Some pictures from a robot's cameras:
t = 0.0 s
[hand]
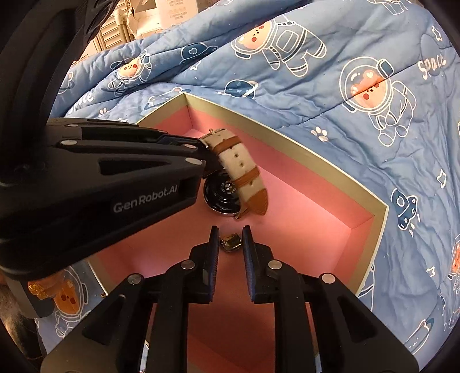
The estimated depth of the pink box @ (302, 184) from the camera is thirteen centimetres.
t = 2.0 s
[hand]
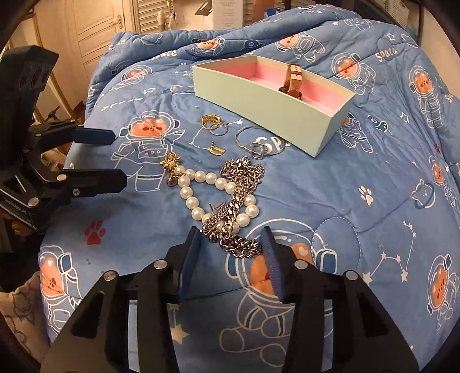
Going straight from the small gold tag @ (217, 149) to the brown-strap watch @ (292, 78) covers sixteen centimetres.
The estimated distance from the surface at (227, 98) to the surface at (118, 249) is twenty centimetres.
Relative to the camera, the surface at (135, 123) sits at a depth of nineteen centimetres.
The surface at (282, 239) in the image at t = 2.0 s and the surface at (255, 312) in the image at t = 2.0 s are five centimetres apart.
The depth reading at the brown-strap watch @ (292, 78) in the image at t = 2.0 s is twenty-one centimetres.
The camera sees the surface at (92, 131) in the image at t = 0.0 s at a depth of seven centimetres.
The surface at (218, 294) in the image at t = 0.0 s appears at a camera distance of eleven centimetres.
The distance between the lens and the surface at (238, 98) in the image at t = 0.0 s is twenty-one centimetres.
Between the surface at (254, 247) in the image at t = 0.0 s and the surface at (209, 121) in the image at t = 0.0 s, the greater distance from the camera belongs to the surface at (209, 121) in the image at t = 0.0 s.
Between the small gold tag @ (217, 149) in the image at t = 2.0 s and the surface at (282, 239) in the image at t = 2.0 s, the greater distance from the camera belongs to the small gold tag @ (217, 149) in the image at t = 2.0 s.
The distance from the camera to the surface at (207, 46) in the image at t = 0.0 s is nineteen centimetres.
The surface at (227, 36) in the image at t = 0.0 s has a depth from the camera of nineteen centimetres.
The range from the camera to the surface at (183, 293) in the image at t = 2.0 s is seven centimetres.
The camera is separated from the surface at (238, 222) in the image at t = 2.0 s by twelve centimetres.
